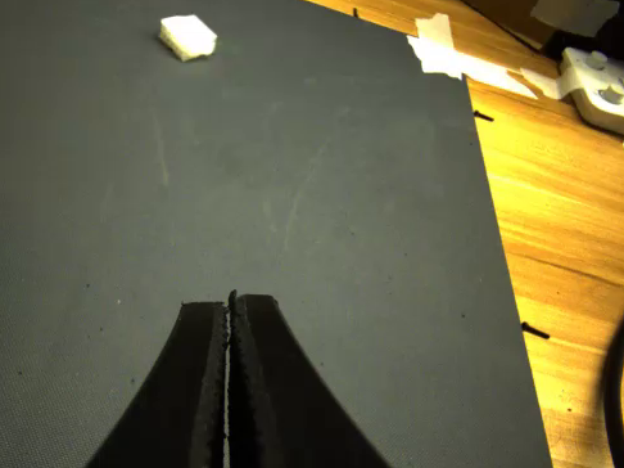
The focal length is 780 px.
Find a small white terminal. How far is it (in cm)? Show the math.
Position in the image: (186, 36)
Opposite edges: (167, 16), (207, 56)
Size in the image = √((207 − 167)² + (56 − 16)²) = 57 px
Physical size ≈ 2.8 cm
Distance from the camera = focal length × physical size / size in the image = 780 × 2.8 / 57 = 38.3 cm
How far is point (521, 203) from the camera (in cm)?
40.2
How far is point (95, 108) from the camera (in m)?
0.339
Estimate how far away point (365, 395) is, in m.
0.290
